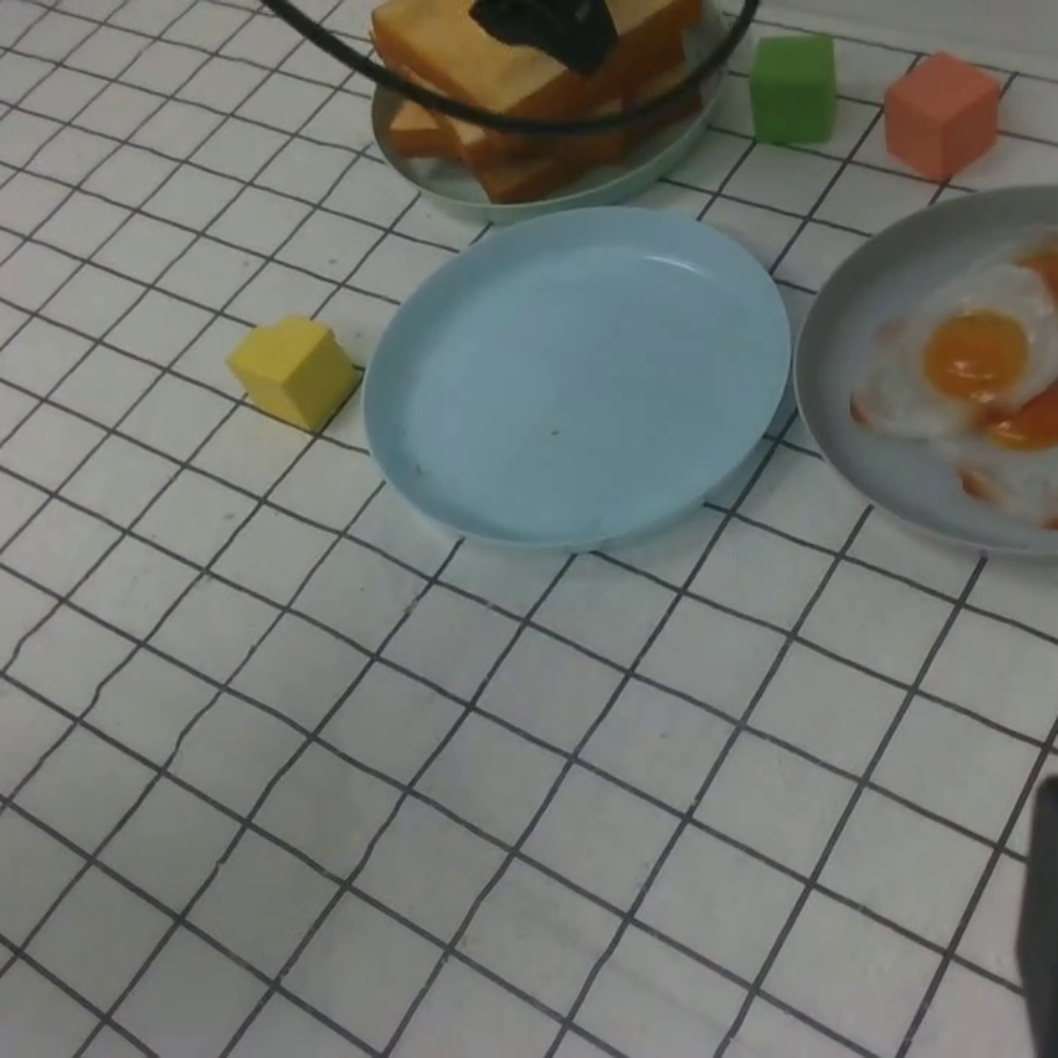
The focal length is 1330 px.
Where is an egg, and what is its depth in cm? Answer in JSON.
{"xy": [970, 354], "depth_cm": 53.3}
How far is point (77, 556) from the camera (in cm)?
59.8
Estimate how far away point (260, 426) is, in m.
0.619
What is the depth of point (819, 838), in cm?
45.7
